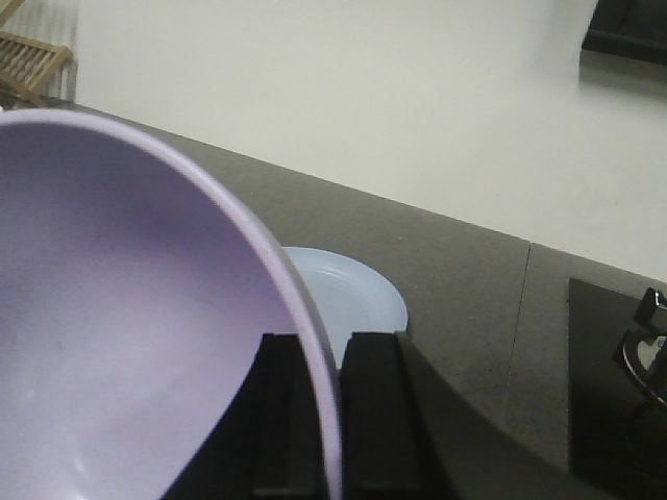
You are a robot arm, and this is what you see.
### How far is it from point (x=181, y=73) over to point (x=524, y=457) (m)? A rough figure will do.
1.07 m

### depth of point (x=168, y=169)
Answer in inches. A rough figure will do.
5 in

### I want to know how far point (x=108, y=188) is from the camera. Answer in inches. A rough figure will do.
5 in

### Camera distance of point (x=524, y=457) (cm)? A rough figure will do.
7 cm

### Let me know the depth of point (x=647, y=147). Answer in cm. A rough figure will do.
75 cm

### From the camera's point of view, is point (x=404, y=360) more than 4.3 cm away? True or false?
True

